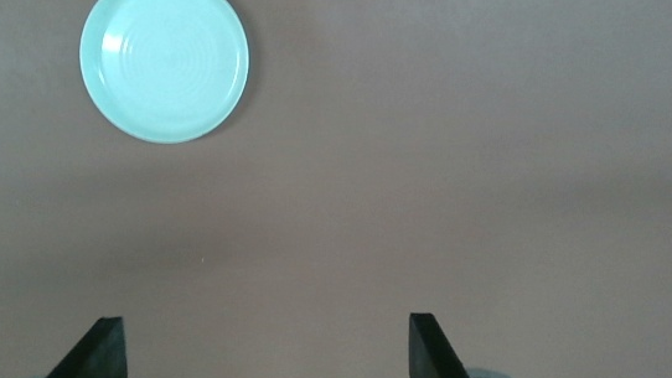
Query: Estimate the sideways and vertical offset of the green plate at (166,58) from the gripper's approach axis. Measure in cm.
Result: left 14.1 cm, up 12.3 cm
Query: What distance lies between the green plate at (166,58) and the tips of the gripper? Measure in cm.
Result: 43.1 cm
